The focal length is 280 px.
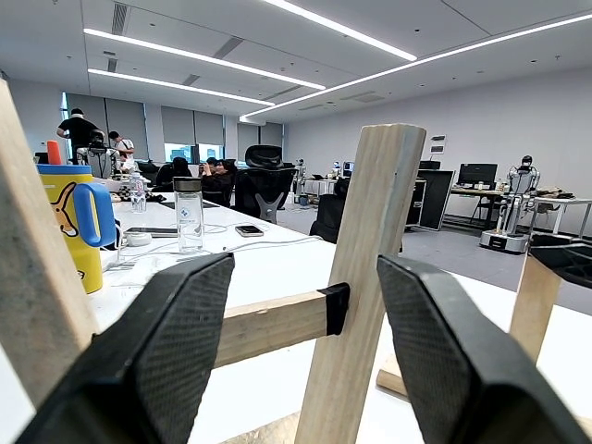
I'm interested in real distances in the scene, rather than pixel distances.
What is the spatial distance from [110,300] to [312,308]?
1.443 ft

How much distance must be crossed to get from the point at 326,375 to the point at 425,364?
109mm

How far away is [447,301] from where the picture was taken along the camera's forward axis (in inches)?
2.54

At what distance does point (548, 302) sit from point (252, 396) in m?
0.272

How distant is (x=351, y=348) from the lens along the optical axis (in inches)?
6.04

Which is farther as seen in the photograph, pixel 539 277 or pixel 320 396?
pixel 539 277

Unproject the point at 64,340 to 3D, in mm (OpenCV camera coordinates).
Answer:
(-75, 31, 88)

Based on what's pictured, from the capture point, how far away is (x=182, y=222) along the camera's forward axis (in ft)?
2.276

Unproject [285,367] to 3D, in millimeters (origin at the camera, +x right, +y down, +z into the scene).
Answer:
(-18, 139, 309)

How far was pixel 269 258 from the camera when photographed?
2.242ft

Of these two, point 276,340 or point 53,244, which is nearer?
point 53,244

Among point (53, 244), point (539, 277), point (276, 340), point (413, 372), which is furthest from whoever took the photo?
point (539, 277)

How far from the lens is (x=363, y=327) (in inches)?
5.94

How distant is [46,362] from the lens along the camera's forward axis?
3.40 inches

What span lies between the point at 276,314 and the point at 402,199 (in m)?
0.087

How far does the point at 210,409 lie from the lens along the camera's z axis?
0.253 meters

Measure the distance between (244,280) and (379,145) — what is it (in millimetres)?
443

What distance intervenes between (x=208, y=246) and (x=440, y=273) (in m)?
0.746

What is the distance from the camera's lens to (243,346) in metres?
0.132

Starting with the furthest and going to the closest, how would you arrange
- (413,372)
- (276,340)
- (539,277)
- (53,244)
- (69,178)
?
(69,178), (539,277), (276,340), (53,244), (413,372)

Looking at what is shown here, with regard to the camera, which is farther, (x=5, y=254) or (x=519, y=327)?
(x=519, y=327)

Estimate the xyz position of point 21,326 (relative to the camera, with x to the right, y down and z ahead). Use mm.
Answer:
(-83, 25, 83)

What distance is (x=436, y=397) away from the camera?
6.3 cm
